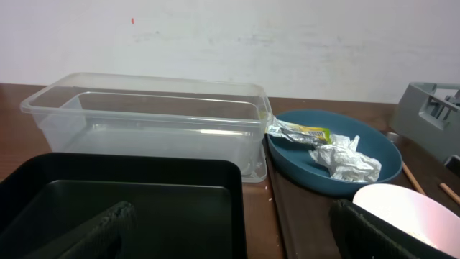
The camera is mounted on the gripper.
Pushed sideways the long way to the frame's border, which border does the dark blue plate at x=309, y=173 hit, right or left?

Left.

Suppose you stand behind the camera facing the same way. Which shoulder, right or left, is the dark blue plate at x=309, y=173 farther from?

Left.

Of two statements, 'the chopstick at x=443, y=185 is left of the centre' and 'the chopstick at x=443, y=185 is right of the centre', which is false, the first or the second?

The first.

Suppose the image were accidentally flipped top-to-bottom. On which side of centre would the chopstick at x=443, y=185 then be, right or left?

Right.

